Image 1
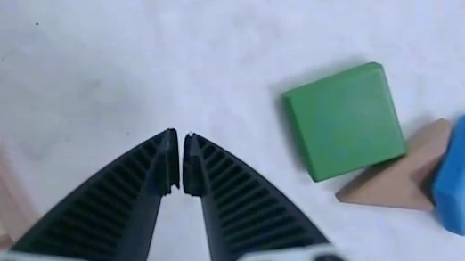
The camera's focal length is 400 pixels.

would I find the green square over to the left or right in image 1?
right

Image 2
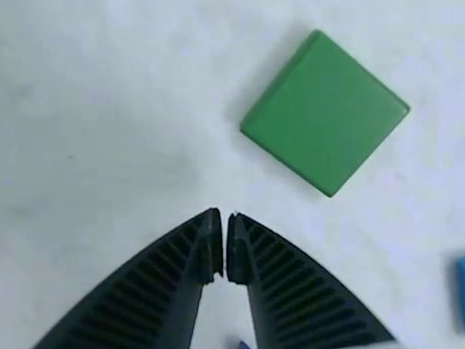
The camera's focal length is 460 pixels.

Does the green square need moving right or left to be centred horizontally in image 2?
left

